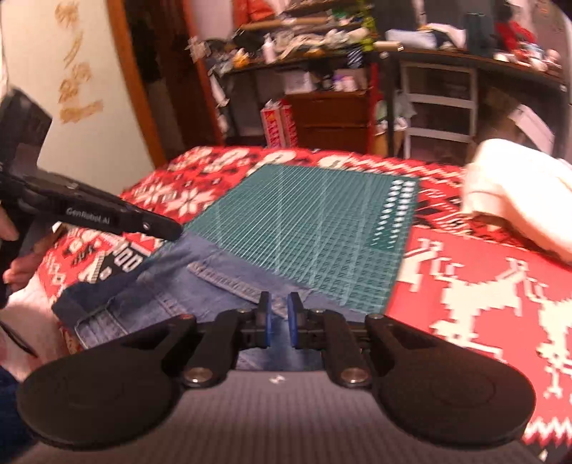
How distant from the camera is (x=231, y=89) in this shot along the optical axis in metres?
2.096

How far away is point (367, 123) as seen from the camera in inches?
52.78

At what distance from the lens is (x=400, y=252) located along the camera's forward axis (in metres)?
0.261

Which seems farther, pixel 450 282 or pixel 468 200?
pixel 468 200

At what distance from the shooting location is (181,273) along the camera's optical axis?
10.14 inches

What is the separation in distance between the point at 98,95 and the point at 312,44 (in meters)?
1.222

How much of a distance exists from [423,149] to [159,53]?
2.542 meters

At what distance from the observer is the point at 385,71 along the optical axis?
0.995m

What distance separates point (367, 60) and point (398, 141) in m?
0.476

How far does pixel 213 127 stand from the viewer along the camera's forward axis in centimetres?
183.9

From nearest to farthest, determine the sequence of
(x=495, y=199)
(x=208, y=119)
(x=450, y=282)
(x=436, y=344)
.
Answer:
(x=436, y=344) → (x=450, y=282) → (x=495, y=199) → (x=208, y=119)

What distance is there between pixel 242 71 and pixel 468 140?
1.564m

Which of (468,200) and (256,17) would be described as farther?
(256,17)

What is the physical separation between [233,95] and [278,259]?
2277 millimetres

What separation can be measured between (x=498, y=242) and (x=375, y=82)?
121.7 cm

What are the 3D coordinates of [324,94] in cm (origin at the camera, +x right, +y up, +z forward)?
(28.4, 80.2, 137.6)

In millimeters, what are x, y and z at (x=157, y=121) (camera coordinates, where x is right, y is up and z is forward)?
(-1306, 1233, 2559)

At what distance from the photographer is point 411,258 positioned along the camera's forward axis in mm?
252

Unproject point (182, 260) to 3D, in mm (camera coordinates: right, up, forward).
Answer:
(-101, -30, 274)

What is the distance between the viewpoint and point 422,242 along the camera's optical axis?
0.268 meters

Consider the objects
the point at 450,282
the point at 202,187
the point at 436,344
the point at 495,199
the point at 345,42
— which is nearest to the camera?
the point at 436,344

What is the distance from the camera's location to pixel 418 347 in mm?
67

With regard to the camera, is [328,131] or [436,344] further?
[328,131]
